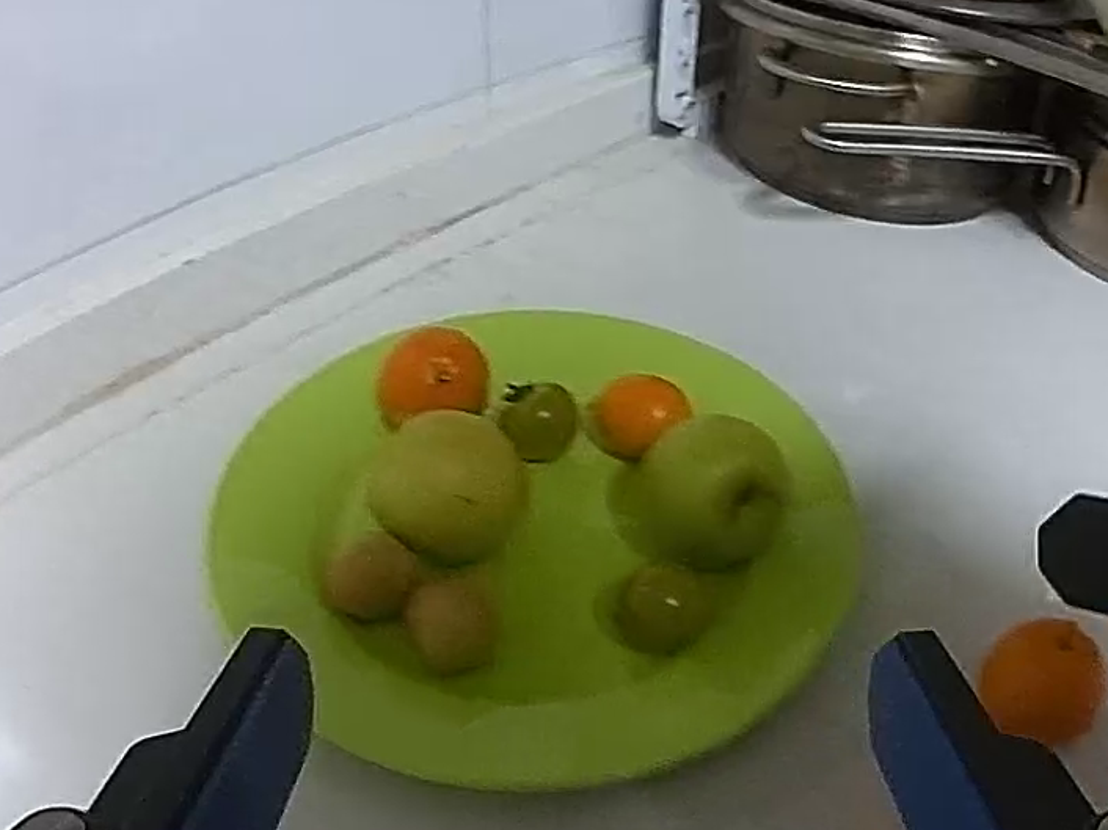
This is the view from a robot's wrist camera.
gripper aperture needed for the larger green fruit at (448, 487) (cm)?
4.9

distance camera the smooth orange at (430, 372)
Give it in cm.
34.9

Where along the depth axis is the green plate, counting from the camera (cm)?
26.9

